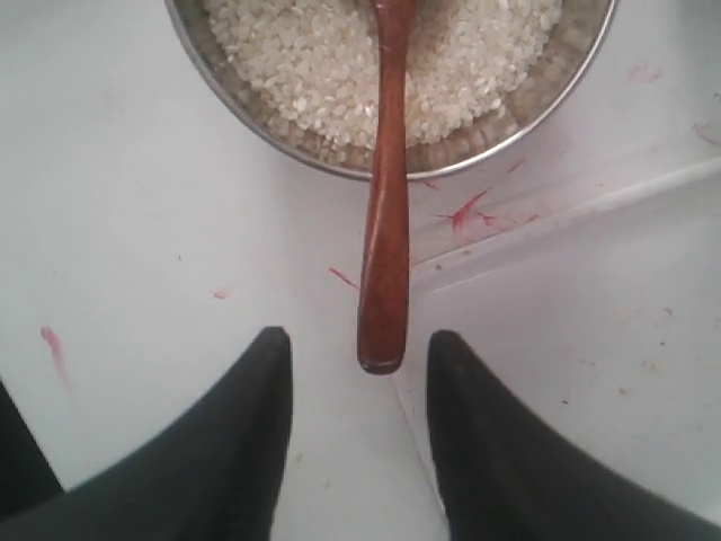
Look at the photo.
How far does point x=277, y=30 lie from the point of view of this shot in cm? 18.0cm
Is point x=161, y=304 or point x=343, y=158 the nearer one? point x=343, y=158
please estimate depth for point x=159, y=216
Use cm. 24.5cm
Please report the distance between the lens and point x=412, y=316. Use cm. 25.9cm
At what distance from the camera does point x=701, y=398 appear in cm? 27.3cm
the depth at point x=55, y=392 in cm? 25.6cm
